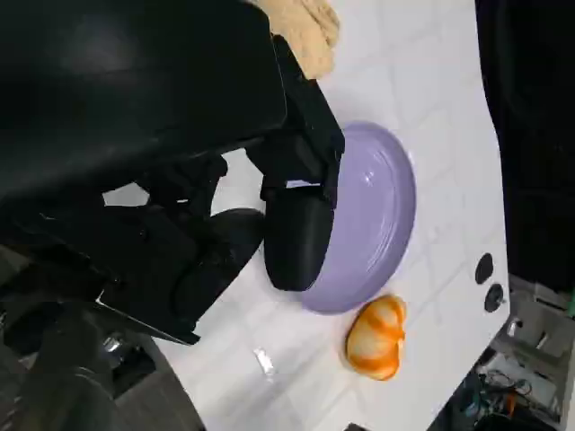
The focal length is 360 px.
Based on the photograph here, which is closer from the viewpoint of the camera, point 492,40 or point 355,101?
point 355,101

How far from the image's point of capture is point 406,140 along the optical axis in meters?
0.421

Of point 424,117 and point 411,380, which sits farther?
point 411,380

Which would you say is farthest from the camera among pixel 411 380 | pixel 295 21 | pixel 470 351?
pixel 470 351

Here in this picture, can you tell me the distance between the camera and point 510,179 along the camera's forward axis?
84.4 cm

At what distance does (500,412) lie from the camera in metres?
2.215

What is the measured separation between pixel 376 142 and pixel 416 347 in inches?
13.30

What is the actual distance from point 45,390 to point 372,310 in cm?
39.5

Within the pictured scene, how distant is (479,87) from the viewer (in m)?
0.488

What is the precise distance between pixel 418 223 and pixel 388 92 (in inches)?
7.05

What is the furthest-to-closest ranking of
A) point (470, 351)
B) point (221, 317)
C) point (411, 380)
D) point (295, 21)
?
point (470, 351)
point (411, 380)
point (221, 317)
point (295, 21)

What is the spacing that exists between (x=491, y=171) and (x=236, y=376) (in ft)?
1.599

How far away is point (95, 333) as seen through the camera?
532 mm

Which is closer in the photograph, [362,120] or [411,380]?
[362,120]

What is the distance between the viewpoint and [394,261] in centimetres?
41.5

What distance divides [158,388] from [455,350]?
91.7cm

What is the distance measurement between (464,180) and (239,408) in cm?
42.4

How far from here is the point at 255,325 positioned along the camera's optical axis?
1.124 feet

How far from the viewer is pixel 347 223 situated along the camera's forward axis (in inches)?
14.98

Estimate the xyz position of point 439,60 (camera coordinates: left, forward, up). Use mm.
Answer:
(-179, 426, 191)

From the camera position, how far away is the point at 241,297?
12.82 inches

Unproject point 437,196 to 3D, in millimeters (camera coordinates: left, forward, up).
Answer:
(-200, 485, 29)

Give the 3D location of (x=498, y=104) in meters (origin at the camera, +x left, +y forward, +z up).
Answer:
(-0.460, 0.784, 0.253)
